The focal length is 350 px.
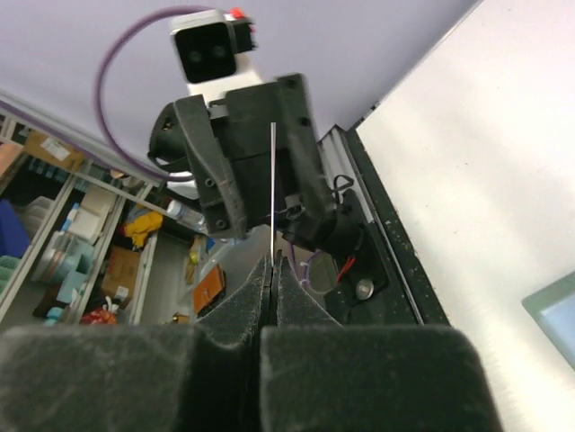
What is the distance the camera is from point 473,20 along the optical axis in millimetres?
531

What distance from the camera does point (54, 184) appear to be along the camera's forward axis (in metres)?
2.436

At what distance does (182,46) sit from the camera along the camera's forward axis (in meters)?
0.245

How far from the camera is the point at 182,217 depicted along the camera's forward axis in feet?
2.640

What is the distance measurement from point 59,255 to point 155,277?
0.728 meters

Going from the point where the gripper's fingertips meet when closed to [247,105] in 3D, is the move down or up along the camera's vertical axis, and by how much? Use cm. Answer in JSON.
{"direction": "up", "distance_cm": 10.1}

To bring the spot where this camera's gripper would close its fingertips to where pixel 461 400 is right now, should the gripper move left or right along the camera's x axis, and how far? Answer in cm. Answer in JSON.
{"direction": "right", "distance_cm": 2.1}

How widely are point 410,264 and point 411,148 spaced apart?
18.3cm

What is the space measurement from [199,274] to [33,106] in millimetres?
542

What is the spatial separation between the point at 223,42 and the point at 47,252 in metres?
2.259

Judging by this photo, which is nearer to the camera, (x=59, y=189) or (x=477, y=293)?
(x=477, y=293)

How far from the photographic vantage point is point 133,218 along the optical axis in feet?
8.525

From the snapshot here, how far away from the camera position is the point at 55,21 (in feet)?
1.785

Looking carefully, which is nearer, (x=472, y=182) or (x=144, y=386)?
(x=144, y=386)

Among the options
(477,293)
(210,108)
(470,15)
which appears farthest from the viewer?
(470,15)

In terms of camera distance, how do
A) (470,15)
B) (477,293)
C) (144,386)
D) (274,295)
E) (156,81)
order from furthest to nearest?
(156,81) > (470,15) > (477,293) > (274,295) > (144,386)

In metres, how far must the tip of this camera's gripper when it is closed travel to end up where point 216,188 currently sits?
0.104

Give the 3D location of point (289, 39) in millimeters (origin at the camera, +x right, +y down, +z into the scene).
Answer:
(0, -309, 606)

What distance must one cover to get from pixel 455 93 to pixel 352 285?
0.311 m

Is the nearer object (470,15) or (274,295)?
(274,295)

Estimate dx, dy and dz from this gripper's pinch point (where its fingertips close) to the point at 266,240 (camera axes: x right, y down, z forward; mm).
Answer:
(-45, 29, 616)

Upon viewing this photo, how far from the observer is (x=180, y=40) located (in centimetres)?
24.2

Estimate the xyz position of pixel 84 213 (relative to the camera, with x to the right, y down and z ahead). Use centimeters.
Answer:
(-137.8, -2.9, 234.1)

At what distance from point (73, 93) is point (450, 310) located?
2.263 ft

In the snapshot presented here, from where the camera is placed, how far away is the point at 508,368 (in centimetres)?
31.0

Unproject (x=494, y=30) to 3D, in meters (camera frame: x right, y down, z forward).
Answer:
(0.288, -0.264, 0.490)

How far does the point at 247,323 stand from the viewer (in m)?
0.080
